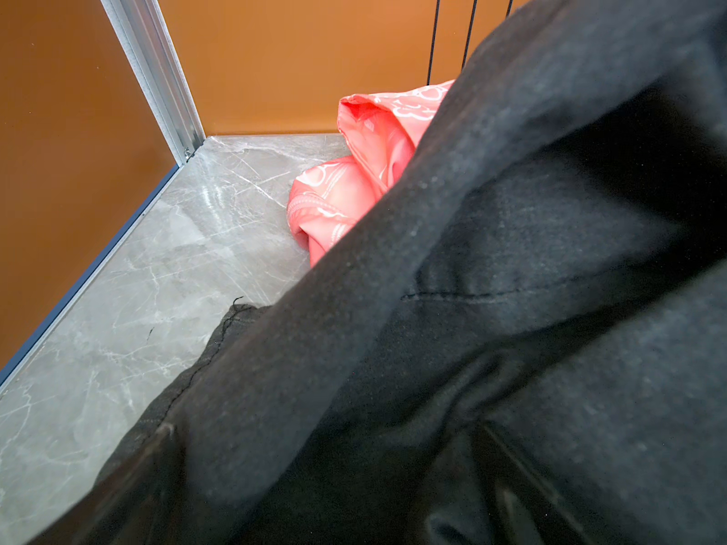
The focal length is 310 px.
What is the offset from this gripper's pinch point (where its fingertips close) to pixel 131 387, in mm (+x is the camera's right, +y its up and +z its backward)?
(-135, -18, -84)

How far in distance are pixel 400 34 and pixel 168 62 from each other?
29.1cm

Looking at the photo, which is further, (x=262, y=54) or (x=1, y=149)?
(x=262, y=54)

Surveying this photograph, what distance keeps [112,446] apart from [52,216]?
232 mm

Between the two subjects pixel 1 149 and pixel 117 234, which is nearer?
pixel 1 149

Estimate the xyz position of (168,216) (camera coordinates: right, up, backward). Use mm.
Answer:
(-196, 52, -286)

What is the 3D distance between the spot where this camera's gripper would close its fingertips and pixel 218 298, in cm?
16.5

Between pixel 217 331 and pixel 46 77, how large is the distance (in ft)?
0.932

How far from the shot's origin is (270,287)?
0.748 feet

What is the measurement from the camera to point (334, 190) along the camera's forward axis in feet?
0.740

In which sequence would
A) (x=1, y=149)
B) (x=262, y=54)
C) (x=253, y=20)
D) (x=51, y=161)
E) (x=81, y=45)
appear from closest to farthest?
(x=1, y=149) → (x=51, y=161) → (x=81, y=45) → (x=253, y=20) → (x=262, y=54)

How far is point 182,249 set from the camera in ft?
0.838

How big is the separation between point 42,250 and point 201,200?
14.6 cm

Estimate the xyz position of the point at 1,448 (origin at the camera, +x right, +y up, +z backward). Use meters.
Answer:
(-0.208, -0.095, -0.155)

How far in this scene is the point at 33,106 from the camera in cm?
23.7

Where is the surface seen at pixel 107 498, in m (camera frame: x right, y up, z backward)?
(-0.054, -0.045, -0.060)

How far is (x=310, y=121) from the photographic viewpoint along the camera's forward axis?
421 millimetres

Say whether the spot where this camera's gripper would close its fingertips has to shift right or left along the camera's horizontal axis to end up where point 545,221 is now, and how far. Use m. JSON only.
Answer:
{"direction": "right", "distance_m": 0.060}

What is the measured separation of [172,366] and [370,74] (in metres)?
0.370

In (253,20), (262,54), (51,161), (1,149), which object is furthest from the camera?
(262,54)

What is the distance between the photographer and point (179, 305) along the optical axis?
0.714 feet

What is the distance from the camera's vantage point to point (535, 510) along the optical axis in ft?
0.246

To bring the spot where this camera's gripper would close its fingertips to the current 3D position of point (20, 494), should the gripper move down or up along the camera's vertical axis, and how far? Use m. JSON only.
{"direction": "down", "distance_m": 0.060}

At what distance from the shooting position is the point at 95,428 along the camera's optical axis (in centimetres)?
16.4

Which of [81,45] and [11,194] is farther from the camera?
[81,45]

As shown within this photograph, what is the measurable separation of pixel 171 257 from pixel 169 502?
0.226 meters

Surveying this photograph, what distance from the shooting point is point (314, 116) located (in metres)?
0.417
